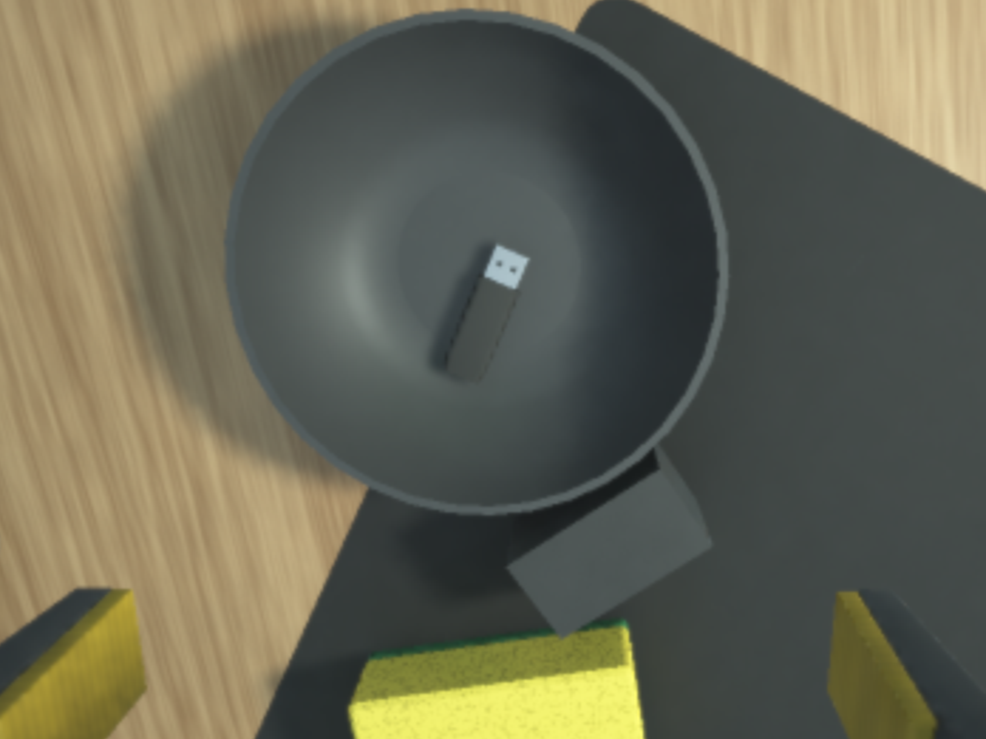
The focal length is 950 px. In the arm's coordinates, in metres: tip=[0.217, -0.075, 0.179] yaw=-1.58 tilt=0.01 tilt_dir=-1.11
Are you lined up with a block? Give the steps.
Block: pixel (607, 542)
Spot straight below the gripper: (545, 300)
Error right in the image ~ 0.022 m
Error up in the image ~ -0.076 m
Image right, in the arm's axes = (cos(yaw), sin(yaw)) = (cos(-1.58), sin(-1.58)) = (-0.009, -1.000)
Image up, in the arm's axes = (-sin(yaw), cos(yaw)) = (1.000, -0.009)
Move = error right * image right + error up * image up = 0.022 * (-0.009, -1.000) + (-0.076) * (1.000, -0.009) = (-0.076, -0.021) m
Goal = tip + move = (0.217, -0.075) + (-0.076, -0.021) = (0.141, -0.096) m
Length of the move = sqrt((-0.076)**2 + (-0.021)**2) = 0.079 m
Lined up (within 0.02 m)? 0.079 >= 0.02, so no
